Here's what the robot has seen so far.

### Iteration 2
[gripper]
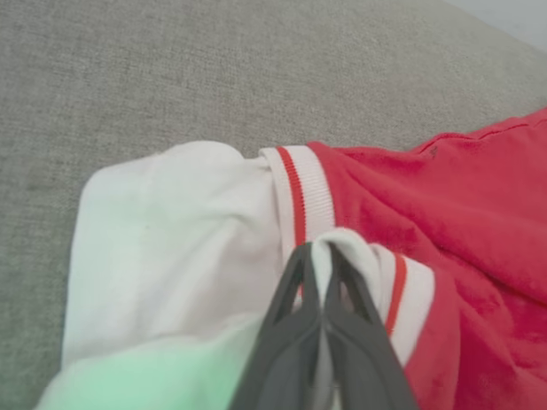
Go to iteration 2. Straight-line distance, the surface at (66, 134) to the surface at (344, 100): 11.1 cm.

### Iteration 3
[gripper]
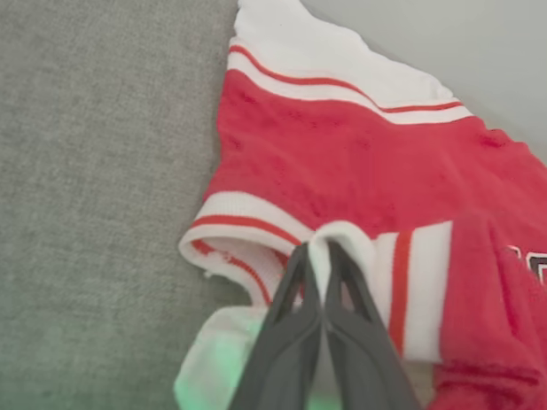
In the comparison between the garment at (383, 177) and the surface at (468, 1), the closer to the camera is the garment at (383, 177).
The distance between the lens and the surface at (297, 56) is 20.0 cm.
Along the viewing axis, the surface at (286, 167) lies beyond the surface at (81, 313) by 4.3 cm.
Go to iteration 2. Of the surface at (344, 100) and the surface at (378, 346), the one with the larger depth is the surface at (344, 100).
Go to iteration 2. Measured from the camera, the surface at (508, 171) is 21.2 cm away.
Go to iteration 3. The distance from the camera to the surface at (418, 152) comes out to 19.5 cm.
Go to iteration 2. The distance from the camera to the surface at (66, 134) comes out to 14.1 cm.
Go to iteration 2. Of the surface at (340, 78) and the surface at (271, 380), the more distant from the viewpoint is the surface at (340, 78).
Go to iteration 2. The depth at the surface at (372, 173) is 16.0 cm.
